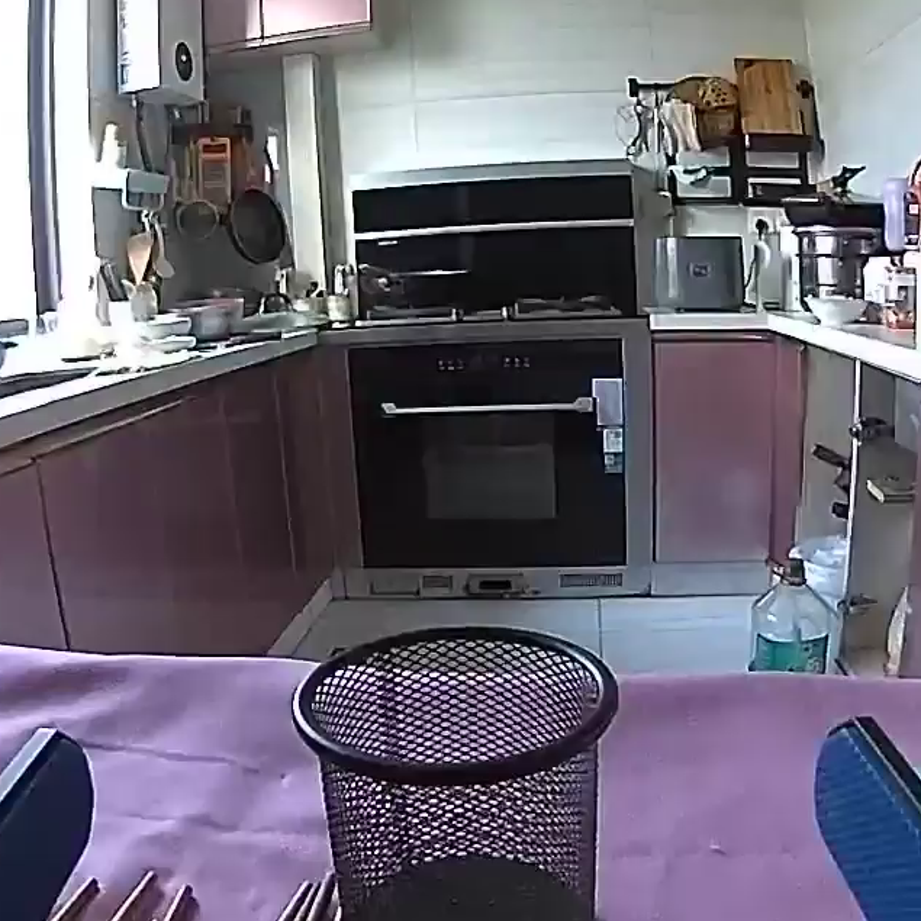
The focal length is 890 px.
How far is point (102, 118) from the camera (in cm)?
221.3
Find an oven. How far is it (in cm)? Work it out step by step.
Position in the image: (502, 444)
Opposite edges: (356, 458), (649, 458)
Size in pixels = 649 - 356 = 293 px
Actual size: about 80.7 cm
Depth = focal length * actual size / size in pixels = 890 * 80.7 / 293 = 245.1 cm
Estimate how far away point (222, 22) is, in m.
2.500
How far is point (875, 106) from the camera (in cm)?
200.6
